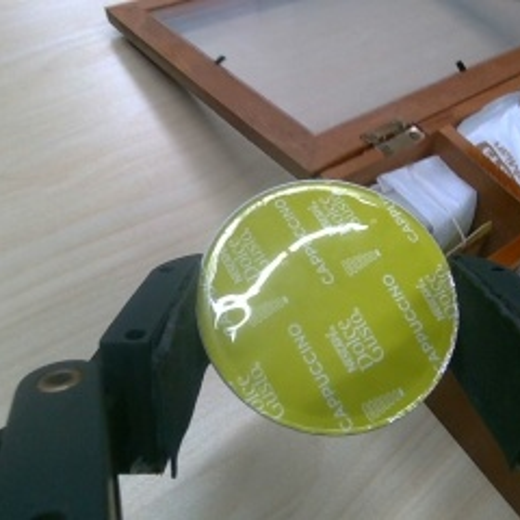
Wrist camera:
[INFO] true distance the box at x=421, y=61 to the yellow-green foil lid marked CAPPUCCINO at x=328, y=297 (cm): 28
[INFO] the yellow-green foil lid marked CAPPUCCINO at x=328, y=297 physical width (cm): 5
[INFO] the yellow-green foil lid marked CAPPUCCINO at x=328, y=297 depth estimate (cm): 9
